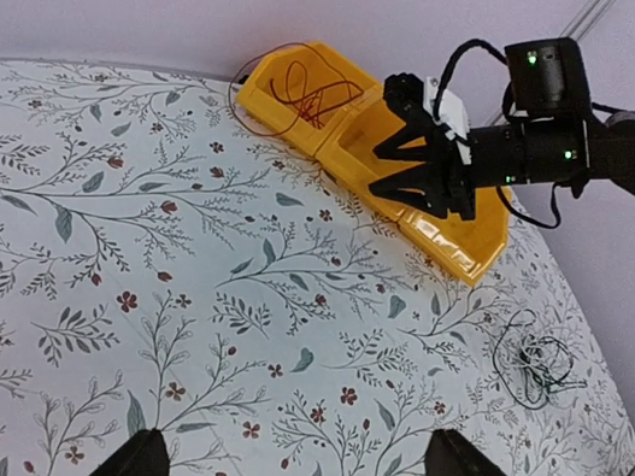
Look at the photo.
The surface at (107, 442) is how far from the camera? 224mm
What's the depth to the surface at (551, 57)? 278mm
What's the spatial distance between the surface at (418, 86) and the surface at (550, 276)? 499mm
